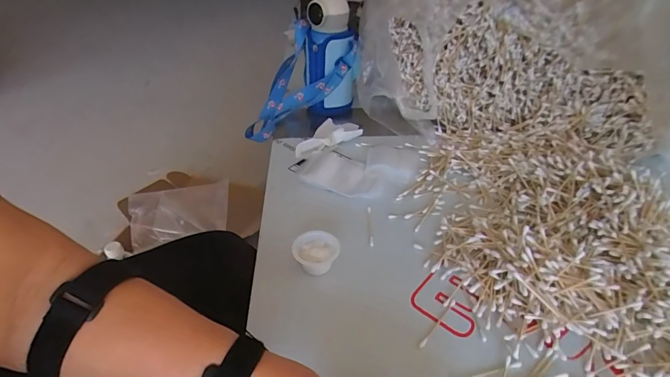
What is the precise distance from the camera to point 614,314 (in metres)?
0.369

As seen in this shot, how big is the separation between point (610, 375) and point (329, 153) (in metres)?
0.439

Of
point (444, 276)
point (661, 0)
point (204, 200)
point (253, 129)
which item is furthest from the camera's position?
point (204, 200)

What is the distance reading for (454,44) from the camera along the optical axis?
629 mm

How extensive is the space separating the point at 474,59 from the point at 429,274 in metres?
0.392

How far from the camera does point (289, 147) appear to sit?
0.651 meters

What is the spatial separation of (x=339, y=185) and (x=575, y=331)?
0.327 m

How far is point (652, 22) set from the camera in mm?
556

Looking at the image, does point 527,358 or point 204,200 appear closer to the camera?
point 527,358

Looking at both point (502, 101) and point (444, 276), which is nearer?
point (444, 276)

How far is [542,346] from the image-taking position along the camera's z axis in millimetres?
357

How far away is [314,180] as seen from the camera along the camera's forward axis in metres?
0.553

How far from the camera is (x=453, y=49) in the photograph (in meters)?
0.622

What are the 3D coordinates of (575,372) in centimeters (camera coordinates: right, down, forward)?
(22.1, 16.9, 33.8)

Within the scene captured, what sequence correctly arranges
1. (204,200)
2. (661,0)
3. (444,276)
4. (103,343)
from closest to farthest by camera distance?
(103,343) → (444,276) → (661,0) → (204,200)

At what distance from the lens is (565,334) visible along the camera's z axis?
37.3 cm

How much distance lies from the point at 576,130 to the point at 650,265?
290 millimetres

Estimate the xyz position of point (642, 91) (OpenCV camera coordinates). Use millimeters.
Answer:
(467, -148, 569)

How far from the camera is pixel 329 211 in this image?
525 millimetres

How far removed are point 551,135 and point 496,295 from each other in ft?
1.114

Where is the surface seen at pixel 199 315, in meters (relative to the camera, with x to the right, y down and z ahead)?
(-0.101, 0.095, 0.274)

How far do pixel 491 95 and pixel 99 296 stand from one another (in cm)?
63.0

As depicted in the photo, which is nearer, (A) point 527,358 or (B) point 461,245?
(A) point 527,358
